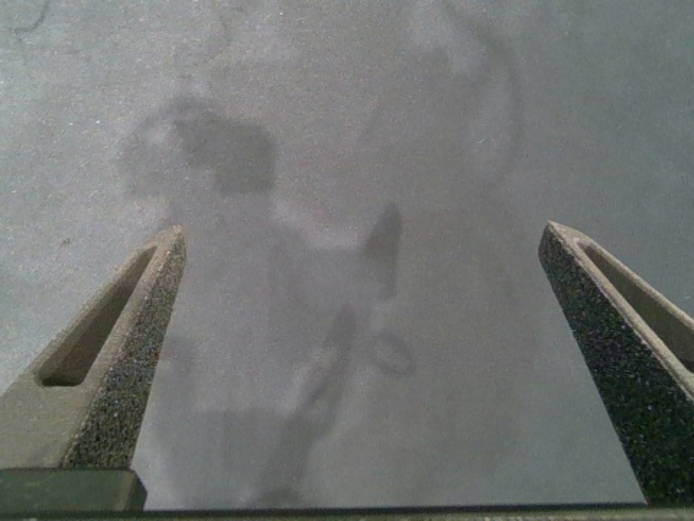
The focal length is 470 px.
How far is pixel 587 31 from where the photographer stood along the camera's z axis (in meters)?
0.24

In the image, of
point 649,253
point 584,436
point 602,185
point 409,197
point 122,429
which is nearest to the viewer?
point 122,429

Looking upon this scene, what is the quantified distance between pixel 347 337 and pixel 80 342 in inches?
6.71

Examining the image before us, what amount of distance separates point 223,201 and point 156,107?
0.05 m

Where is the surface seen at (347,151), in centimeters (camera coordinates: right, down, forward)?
(0.0, -5.1, 22.0)

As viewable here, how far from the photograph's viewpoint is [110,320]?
9.1cm

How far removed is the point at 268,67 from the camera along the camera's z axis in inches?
7.90

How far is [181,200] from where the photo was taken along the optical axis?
0.20 metres

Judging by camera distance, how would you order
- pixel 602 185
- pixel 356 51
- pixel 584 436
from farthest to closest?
1. pixel 584 436
2. pixel 602 185
3. pixel 356 51

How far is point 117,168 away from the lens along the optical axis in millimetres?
194

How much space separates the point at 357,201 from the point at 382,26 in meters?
0.08

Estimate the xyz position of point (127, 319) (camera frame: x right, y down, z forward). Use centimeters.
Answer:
(-4.2, 1.1, 8.7)

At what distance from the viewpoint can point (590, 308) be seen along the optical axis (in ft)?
0.34

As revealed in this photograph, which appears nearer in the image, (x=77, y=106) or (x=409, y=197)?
(x=77, y=106)

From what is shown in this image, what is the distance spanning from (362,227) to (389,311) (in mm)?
48

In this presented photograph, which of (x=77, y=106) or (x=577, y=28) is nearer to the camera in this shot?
(x=77, y=106)

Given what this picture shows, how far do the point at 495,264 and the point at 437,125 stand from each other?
0.08m

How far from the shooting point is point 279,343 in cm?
23.5

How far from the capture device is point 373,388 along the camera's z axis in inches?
10.13

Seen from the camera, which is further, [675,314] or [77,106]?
[77,106]

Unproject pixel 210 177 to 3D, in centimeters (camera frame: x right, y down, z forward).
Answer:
(-6.1, -3.7, 20.6)

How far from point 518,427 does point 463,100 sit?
0.647 feet

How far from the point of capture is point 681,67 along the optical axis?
0.26 metres
